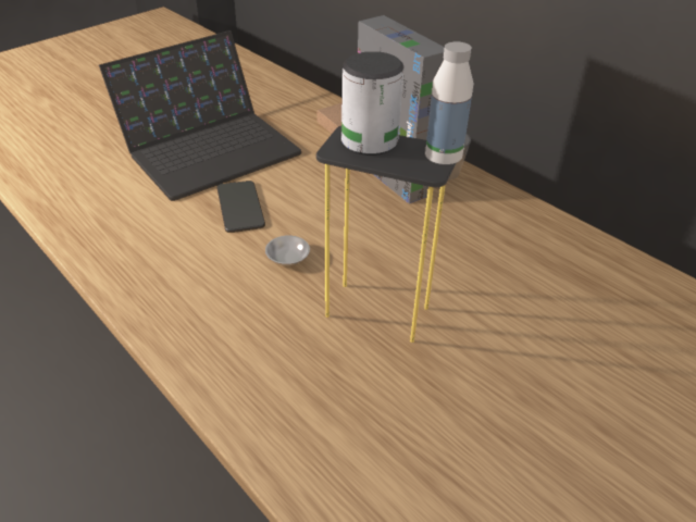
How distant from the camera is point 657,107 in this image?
1329 millimetres

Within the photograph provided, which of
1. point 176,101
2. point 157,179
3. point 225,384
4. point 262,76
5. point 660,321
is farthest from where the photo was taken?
point 262,76

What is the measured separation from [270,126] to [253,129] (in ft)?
0.13

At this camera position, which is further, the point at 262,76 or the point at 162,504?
the point at 262,76

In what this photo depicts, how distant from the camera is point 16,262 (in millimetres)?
2092

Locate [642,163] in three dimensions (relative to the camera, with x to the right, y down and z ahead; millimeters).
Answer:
(599, -199, 1404)

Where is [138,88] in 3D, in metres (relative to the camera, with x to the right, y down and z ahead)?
(-0.439, -0.362, 1.375)

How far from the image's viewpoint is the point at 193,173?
1328 millimetres

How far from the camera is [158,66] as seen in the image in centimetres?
139.1

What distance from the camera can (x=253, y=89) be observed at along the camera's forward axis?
5.388 feet

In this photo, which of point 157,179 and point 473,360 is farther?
point 157,179

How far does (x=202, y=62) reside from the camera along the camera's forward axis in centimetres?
144.2

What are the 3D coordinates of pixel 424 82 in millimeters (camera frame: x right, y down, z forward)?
(127, -298, 1124)

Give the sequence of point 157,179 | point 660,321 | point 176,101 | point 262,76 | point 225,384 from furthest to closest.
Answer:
point 262,76
point 176,101
point 157,179
point 660,321
point 225,384

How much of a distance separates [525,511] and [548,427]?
13.2 centimetres

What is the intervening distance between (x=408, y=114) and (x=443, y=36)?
1.828 ft

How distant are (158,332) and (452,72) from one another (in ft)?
1.89

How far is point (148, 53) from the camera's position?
4.516 feet

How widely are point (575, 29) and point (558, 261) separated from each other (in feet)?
1.74

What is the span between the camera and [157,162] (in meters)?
1.36

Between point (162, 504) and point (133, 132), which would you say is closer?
point (133, 132)

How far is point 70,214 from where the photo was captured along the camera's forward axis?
1.24 meters

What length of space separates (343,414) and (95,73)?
49.22 inches
